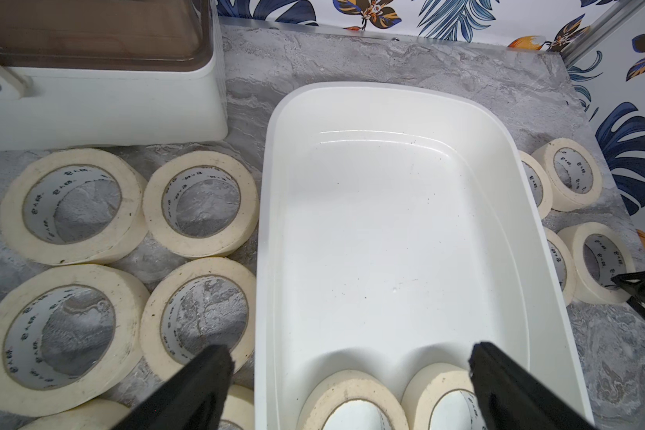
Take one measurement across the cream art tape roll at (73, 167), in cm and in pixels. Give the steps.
Actual size ≈ 11.5 cm
Edge pixels: (71, 149), (74, 263)
Size in pixels = √((74 − 71)² + (263 − 149)²) = 114 px
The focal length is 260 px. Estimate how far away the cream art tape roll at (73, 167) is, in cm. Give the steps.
Distance = focal length × actual size / size in pixels = 260 × 11.5 / 114 = 26.2 cm
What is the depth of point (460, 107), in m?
0.363
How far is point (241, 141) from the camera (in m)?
0.360
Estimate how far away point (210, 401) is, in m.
0.091
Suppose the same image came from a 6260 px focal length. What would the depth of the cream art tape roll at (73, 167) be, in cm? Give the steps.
Distance = focal length × actual size / size in pixels = 6260 × 11.5 / 114 = 631.5 cm
